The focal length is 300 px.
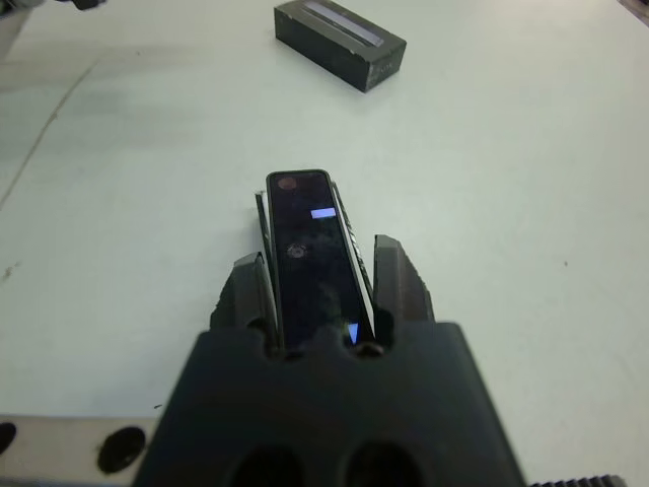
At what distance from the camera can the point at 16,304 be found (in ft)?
0.506

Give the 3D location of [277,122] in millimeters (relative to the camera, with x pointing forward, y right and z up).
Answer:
(236, -45, 108)

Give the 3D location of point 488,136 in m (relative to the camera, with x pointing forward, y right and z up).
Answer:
(0.251, 0.128, 0.103)

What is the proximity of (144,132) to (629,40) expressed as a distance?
0.590m

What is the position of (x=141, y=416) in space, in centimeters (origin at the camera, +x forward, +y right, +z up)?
(13.7, -8.9, -7.1)

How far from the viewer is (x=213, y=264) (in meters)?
0.175

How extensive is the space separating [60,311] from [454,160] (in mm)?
270

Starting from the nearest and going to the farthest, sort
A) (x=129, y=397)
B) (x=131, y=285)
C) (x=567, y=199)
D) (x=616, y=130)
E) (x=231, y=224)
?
1. (x=129, y=397)
2. (x=131, y=285)
3. (x=231, y=224)
4. (x=567, y=199)
5. (x=616, y=130)

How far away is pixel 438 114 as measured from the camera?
0.848 feet

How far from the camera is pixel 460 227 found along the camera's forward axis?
20.4 cm

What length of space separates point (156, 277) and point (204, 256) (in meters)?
0.027

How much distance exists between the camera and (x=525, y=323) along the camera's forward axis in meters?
0.176

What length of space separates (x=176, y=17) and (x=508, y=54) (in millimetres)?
344

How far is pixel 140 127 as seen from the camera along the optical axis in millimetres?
220

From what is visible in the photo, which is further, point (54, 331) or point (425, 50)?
point (425, 50)

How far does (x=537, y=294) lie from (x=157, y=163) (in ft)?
0.861

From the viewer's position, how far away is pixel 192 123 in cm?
22.7

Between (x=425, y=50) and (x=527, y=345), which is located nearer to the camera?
(x=527, y=345)

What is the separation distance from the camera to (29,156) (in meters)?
0.200

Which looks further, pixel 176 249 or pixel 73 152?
pixel 73 152

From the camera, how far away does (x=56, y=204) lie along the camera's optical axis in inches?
7.25

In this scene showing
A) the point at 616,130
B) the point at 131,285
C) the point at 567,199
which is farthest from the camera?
the point at 616,130

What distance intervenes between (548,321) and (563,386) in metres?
0.036
